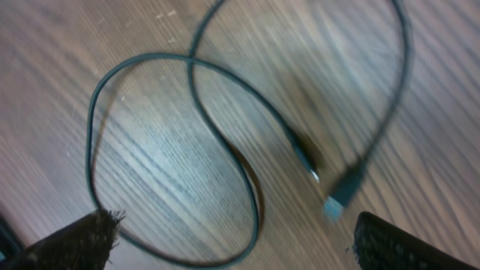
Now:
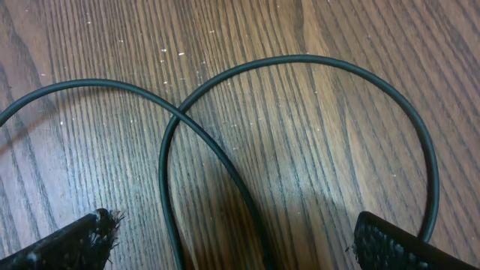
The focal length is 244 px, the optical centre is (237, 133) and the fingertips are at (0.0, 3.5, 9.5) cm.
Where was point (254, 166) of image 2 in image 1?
[257, 73]
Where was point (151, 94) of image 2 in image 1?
[165, 54]
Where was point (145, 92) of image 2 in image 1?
[160, 55]
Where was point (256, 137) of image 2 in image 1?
[251, 51]
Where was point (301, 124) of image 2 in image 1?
[282, 26]
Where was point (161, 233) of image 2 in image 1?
[214, 142]
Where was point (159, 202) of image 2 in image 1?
[204, 123]
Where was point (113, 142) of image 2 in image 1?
[159, 97]
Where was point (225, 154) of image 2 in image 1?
[233, 74]
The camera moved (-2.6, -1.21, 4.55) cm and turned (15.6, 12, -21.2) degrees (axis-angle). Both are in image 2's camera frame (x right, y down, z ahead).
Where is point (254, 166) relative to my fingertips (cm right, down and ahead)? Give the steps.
In image 1: (257, 73)
Lens distortion: small
Corrected for the turn = (257, 73) rotated by (-15.6, -12, 21.2) degrees = (214, 141)
Shift in x = 214 - 254 = -40 px
Pixels from centre = 214 - 237 = -23 px
Depth = (focal length · move right - pixels from centre · move ahead) / shift = (244 · (-2.6) - (-23) · 4.55) / (-40) = (-634.4 - (-104.65)) / (-40) = -529.75 / (-40) = 13.2 cm
Right of the camera = (x - centre x) · depth / focal length = (254 - 237) · 13.2 / 244 = 0.9 cm
Down from the camera = (y - centre y) · depth / focal length = (166 - 133) · 13.2 / 244 = 1.8 cm
From the fingertips = (right, down, depth) - fingertips = (0.9, 1.8, 13.2) - (0.0, 3.5, 9.5) = (0.9, -1.7, 3.7) cm
Between the fingers? no
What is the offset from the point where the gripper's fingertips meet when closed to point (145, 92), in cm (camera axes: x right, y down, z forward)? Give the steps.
In image 1: (160, 55)
Lens distortion: small, but the shift is too small to rely on once the turn is undone
Depth by eye ≈ 13.4 cm
Right of the camera = (x - centre x) · depth / focal length = (145 - 237) · 13.4 / 244 = -5.1 cm
Down from the camera = (y - centre y) · depth / focal length = (92 - 133) · 13.4 / 244 = -2.3 cm
From the fingertips = (right, down, depth) - fingertips = (-5.1, -2.3, 13.4) - (0.0, 3.5, 9.5) = (-5.1, -5.8, 3.9) cm
Between the fingers? no
